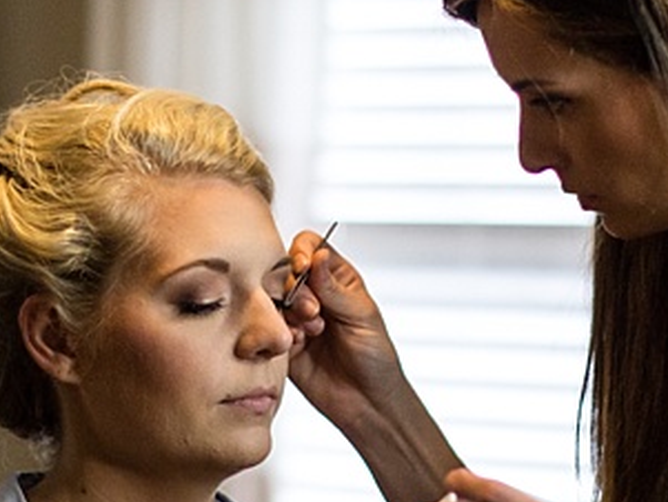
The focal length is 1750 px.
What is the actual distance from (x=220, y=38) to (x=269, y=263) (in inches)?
57.4

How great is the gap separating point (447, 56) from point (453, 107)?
9 cm

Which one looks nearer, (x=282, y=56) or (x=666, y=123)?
(x=666, y=123)

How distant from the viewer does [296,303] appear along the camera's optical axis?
1602mm

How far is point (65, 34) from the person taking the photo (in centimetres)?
321

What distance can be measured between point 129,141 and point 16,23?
1.73 meters

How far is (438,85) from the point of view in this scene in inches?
115

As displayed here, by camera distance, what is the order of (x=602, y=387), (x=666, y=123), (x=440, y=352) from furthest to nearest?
(x=440, y=352) > (x=602, y=387) > (x=666, y=123)

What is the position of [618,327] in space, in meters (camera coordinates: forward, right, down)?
(1.47, 0.24, 0.06)

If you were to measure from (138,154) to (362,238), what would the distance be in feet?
4.65

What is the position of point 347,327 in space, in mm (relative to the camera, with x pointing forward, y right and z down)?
(1653, 13, 73)

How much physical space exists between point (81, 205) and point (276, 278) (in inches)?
7.2

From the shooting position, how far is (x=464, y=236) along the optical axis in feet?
9.53

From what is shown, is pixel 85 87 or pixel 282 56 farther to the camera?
pixel 282 56

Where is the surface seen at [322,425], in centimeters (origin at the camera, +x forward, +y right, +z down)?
(300, -2, 30)

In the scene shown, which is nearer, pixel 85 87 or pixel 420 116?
pixel 85 87

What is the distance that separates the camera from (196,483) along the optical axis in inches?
61.4

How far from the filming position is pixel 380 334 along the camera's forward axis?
1.67 metres

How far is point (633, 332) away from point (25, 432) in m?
0.60

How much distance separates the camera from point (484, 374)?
2880 mm

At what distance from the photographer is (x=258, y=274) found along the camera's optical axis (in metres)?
1.57

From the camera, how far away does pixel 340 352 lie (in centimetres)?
166

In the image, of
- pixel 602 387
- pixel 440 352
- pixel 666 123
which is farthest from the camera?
pixel 440 352
